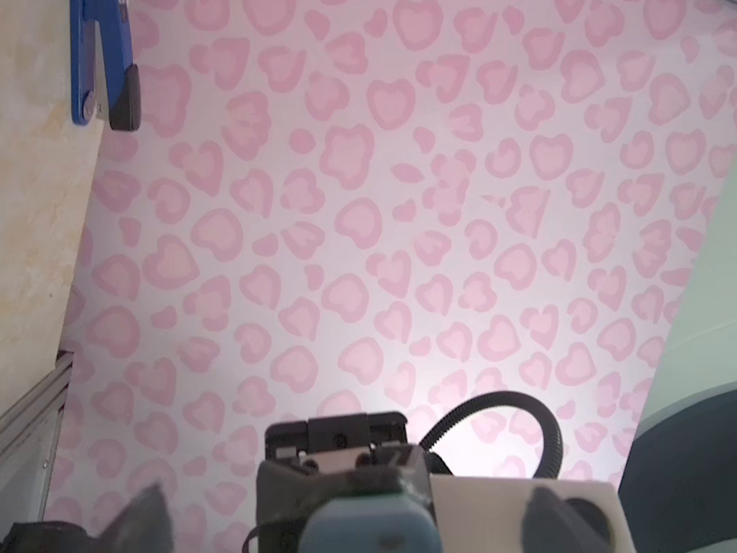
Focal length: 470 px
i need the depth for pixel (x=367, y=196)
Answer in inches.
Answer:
Approx. 26.9 inches.
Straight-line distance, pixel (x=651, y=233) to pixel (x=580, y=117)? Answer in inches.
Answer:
Approx. 8.9 inches.
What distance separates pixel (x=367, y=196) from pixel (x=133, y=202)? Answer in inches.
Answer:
Approx. 12.8 inches.
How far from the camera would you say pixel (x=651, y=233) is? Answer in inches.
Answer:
Approx. 31.3 inches.
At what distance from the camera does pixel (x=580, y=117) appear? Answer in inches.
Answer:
Approx. 28.5 inches.
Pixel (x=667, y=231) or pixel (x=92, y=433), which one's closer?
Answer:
Pixel (x=92, y=433).
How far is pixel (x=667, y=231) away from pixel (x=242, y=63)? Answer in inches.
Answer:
Approx. 28.4 inches.
